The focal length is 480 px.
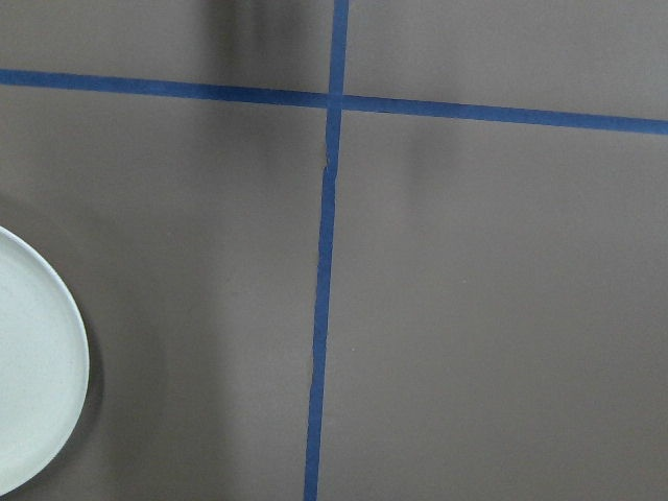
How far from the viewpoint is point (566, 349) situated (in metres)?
0.37

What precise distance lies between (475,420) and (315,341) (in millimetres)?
137

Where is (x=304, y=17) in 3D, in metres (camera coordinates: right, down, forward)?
(-0.021, -0.156, 0.325)

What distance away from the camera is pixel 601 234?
1.171ft

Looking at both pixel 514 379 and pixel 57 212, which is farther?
pixel 514 379

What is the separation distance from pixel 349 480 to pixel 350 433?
38 mm

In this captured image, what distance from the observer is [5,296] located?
1.076 ft

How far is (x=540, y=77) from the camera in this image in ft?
1.12

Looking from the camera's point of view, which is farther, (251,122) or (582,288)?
(582,288)

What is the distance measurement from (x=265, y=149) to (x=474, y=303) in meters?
0.19

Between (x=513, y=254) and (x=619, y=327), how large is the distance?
0.10 metres

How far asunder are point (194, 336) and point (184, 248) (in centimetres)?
6.3

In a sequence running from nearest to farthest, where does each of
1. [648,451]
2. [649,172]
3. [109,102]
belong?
[109,102], [649,172], [648,451]

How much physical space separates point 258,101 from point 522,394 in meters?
0.29

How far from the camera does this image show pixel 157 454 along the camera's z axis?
35.3 cm

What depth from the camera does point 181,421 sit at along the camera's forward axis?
351 millimetres

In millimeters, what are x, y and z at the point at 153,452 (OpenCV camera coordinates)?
(-133, 149, 353)

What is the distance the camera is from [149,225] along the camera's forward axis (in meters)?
0.33

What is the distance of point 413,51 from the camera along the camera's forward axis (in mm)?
332

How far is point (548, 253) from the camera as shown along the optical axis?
356 millimetres

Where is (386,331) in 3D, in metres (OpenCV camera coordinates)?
(0.038, 0.061, 0.354)

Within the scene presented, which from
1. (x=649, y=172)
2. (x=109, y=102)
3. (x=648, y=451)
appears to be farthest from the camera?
(x=648, y=451)
